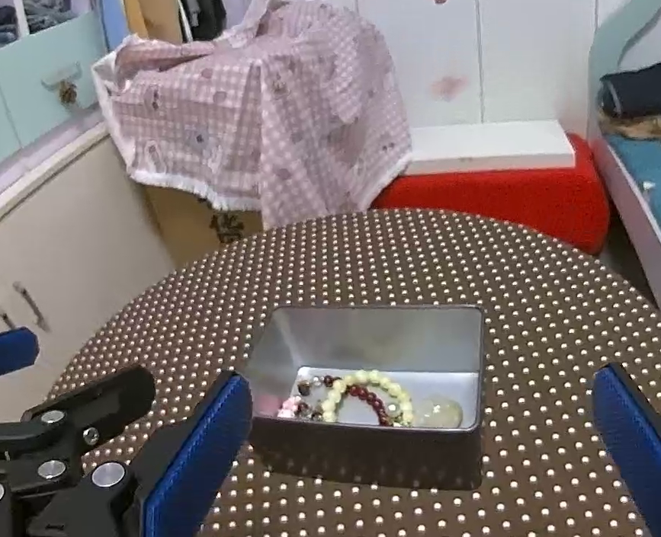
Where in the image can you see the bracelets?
[377,393]

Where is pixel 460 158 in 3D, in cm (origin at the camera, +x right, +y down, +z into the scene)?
(38.5, -33.1, 135.0)

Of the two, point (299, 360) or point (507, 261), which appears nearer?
point (299, 360)

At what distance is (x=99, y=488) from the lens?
0.239 ft

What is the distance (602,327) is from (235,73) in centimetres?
83.0

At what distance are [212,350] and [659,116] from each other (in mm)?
1370

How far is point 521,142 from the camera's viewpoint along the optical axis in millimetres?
1363

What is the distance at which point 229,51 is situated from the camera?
3.768 feet

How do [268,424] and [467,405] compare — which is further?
[467,405]

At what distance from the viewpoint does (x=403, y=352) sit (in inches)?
12.85

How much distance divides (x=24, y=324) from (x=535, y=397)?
93.4 centimetres

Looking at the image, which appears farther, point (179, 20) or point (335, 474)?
point (179, 20)

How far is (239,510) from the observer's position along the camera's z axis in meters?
0.280

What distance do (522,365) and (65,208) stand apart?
0.980 metres

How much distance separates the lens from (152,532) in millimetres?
68

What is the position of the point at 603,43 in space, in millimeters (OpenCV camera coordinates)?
(871, -751, 1235)

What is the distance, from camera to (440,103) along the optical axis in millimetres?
1555

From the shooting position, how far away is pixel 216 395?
0.106 metres
